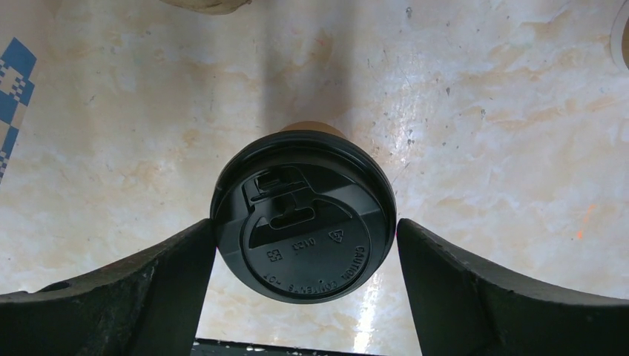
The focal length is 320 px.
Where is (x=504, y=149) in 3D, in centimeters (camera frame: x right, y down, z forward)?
(13.6, -2.2, 22.9)

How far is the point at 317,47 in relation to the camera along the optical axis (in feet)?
0.68

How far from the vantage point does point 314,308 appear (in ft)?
0.97

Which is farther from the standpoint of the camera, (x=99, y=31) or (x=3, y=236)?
(x=3, y=236)

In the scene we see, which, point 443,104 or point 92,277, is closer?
point 92,277

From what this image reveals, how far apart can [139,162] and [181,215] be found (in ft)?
0.17

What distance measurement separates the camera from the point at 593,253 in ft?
0.86

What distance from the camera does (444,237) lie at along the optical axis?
0.853 feet

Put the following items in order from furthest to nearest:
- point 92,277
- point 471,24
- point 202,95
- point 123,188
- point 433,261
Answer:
point 123,188 > point 202,95 > point 471,24 > point 433,261 > point 92,277

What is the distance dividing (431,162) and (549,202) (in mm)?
100

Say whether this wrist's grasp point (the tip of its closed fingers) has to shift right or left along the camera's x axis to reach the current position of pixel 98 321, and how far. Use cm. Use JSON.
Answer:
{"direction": "left", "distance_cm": 4.1}

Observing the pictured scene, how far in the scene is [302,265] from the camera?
0.14 metres

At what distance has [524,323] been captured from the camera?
60mm

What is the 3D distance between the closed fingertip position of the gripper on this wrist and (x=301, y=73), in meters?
0.11

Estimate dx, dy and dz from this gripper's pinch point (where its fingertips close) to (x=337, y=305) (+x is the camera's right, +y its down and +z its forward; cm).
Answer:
(2.5, 9.4, 14.5)

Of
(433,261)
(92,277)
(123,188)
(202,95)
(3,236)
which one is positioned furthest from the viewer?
(3,236)

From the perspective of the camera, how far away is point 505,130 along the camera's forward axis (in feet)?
0.73

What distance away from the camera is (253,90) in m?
0.22

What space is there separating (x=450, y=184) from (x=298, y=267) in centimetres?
15.4

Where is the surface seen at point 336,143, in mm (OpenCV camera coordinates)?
(9, -15, 129)

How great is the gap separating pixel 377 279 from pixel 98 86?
0.26m

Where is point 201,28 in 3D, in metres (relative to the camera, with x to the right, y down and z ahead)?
(-0.073, -0.097, 0.204)

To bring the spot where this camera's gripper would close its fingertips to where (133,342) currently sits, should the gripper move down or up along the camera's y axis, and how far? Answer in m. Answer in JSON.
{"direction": "down", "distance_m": 0.019}

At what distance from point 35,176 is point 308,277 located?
0.817 feet

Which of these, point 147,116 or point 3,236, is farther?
point 3,236

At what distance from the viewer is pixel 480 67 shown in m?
0.21

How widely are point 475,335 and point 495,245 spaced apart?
0.21 meters
